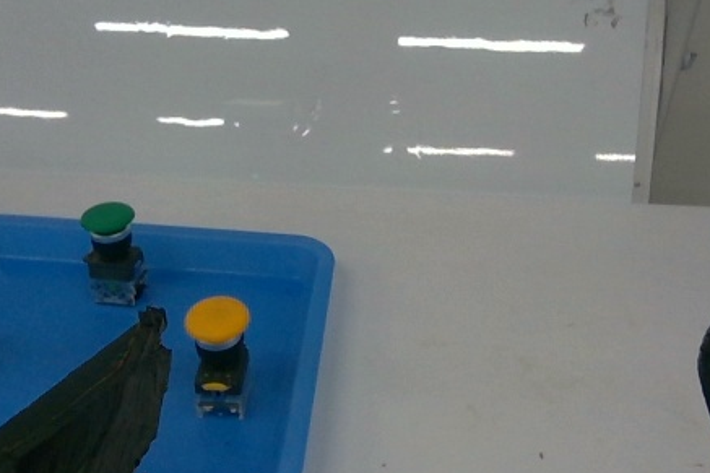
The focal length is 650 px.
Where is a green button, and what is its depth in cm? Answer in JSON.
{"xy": [106, 218], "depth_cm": 47.6}
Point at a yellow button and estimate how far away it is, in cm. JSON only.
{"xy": [218, 319], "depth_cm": 39.1}
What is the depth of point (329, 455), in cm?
40.4
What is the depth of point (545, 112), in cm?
70.3
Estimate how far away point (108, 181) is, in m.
0.680
